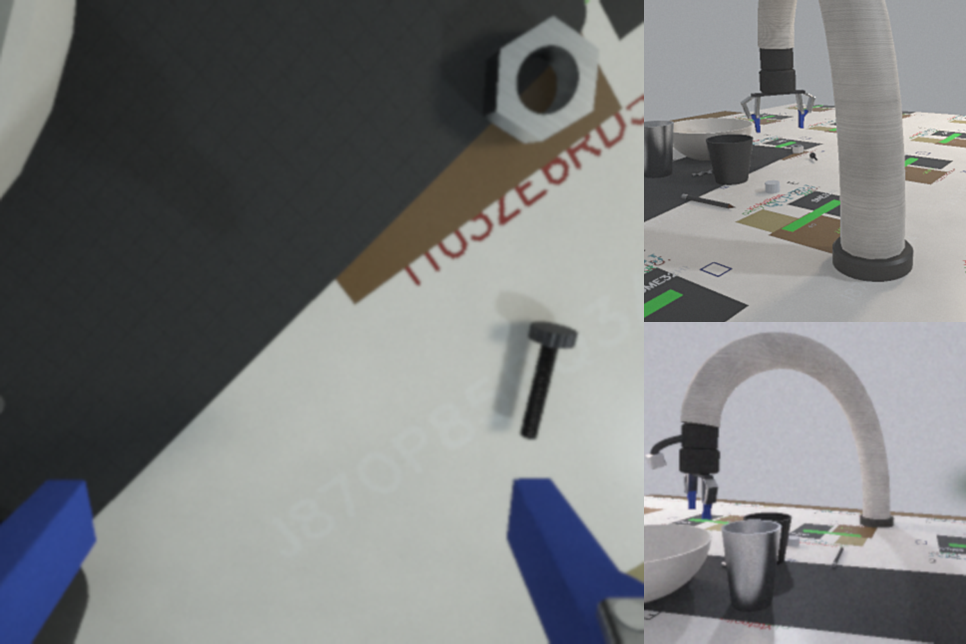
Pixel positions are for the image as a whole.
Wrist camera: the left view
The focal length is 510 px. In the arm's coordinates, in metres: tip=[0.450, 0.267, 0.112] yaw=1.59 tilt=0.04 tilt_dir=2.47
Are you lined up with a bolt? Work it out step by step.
Bolt: pixel (550, 344)
Spot straight below the gripper: (314, 372)
Offset right in the image: about 0.072 m
Offset up in the image: about 0.015 m
Image right, in the arm's axes = (cos(yaw), sin(yaw)) = (cos(1.59), sin(1.59)) = (-0.019, 1.000)
Image up, in the arm's axes = (-sin(yaw), cos(yaw)) = (-1.000, -0.019)
Move = offset right * image right + offset up * image up = 0.072 * (-0.019, 1.000) + 0.015 * (-1.000, -0.019) = (-0.016, 0.072) m
Target = tip + move = (0.450, 0.267) + (-0.016, 0.072) = (0.434, 0.339) m
Length of the move = sqrt((-0.016)^2 + 0.072^2) = 0.074 m
Lined up (within 0.02 m)? 0.074 >= 0.02, so no
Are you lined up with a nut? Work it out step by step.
Nut: pixel (570, 78)
Spot straight below the gripper: (314, 372)
Offset right in the image: about 0.072 m
Offset up in the image: about 0.089 m
Image right, in the arm's axes = (cos(yaw), sin(yaw)) = (cos(1.59), sin(1.59)) = (-0.019, 1.000)
Image up, in the arm's axes = (-sin(yaw), cos(yaw)) = (-1.000, -0.019)
Move = offset right * image right + offset up * image up = 0.072 * (-0.019, 1.000) + 0.089 * (-1.000, -0.019) = (-0.090, 0.070) m
Target = tip + move = (0.450, 0.267) + (-0.090, 0.070) = (0.360, 0.337) m
Length of the move = sqrt((-0.090)^2 + 0.070^2) = 0.114 m
Lined up (within 0.02 m)? 0.114 >= 0.02, so no
